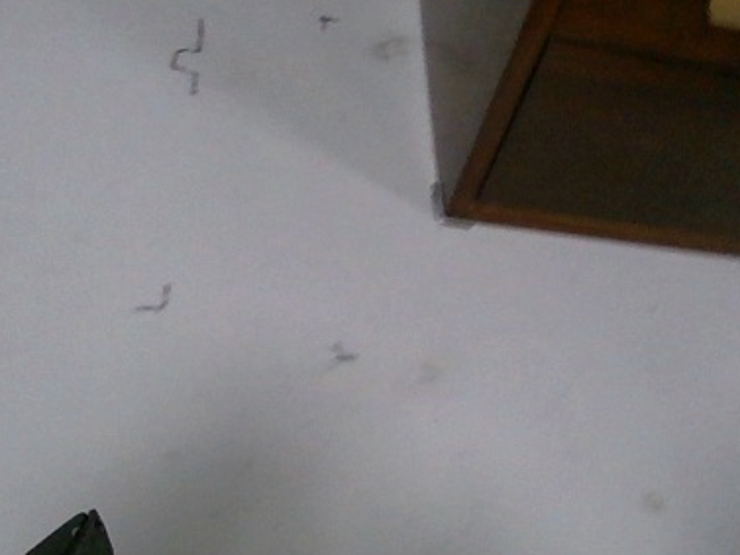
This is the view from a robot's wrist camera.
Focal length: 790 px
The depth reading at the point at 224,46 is 49 centimetres.
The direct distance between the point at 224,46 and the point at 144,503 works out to 30 centimetres.
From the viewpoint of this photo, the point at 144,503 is 28 centimetres away.
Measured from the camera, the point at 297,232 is 39 centimetres away.
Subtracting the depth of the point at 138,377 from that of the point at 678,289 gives 11 centimetres.
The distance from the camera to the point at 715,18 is 33 centimetres.
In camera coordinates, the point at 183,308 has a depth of 35 centimetres.
